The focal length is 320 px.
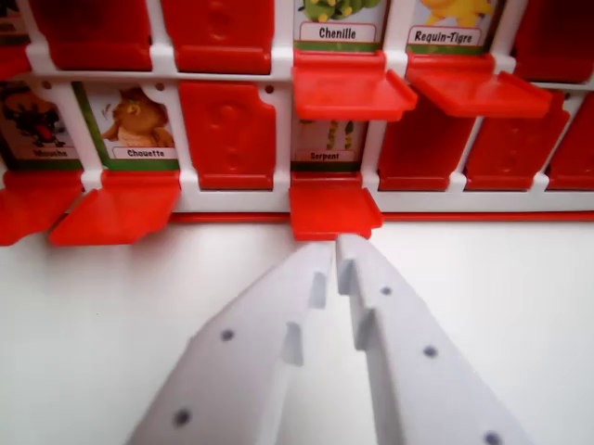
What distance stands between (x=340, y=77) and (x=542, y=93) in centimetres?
4.8

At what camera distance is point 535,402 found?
0.425ft

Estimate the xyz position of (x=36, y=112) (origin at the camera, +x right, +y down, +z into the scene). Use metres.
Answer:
(-0.083, -0.032, 0.100)

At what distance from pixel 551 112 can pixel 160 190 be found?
12.9 cm

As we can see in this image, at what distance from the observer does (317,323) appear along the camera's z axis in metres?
0.127

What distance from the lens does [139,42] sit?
0.083 meters

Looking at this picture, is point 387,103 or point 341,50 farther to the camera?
point 341,50

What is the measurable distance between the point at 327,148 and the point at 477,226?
2.95 inches

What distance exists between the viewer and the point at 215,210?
11.9 cm

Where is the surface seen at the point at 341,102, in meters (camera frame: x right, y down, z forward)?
(0.008, -0.023, 0.067)

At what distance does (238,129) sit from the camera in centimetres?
10.0

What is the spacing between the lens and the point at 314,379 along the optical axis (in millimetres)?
125

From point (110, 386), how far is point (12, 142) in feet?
0.303

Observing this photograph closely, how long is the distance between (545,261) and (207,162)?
0.143m

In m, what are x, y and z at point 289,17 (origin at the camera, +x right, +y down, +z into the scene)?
(-0.003, -0.051, 0.083)

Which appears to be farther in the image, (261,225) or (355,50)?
(261,225)

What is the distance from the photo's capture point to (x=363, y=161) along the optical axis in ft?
0.371

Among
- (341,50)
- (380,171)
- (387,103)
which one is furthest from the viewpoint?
(380,171)

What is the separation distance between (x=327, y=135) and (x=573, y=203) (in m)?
0.103

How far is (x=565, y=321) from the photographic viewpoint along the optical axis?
0.441ft

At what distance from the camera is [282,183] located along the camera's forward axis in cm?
11.3

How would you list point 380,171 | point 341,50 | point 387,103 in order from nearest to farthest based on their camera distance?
point 387,103 < point 341,50 < point 380,171

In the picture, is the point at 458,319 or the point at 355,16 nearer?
the point at 355,16
